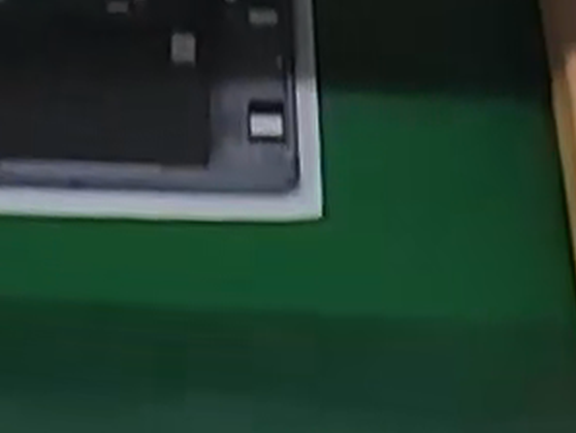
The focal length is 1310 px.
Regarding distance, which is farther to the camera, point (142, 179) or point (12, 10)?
point (12, 10)

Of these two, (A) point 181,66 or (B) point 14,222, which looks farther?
(A) point 181,66

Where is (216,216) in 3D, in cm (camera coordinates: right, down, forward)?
(-2.8, 0.0, 51.9)

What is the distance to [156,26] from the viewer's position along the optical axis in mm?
593

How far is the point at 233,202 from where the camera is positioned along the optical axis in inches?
20.54

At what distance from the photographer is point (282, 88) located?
0.566 metres

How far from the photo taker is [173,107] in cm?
55.4

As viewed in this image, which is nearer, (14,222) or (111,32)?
(14,222)

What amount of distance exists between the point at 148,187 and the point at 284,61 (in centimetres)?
9.7

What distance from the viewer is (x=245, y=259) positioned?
1.675 feet

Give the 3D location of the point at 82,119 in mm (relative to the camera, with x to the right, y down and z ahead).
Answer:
(-86, -41, 544)

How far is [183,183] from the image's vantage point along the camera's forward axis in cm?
52.5

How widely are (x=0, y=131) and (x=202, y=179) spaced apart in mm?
87

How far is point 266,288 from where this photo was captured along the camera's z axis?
50.6 cm

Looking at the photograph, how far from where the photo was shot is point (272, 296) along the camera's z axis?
1.653 ft

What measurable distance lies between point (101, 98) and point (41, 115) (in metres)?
0.028

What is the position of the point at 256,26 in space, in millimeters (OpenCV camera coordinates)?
(-14, -87, 598)

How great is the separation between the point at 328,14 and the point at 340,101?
0.058m

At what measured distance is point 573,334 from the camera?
1.578ft

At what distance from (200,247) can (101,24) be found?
137 mm

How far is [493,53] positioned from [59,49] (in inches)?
7.49
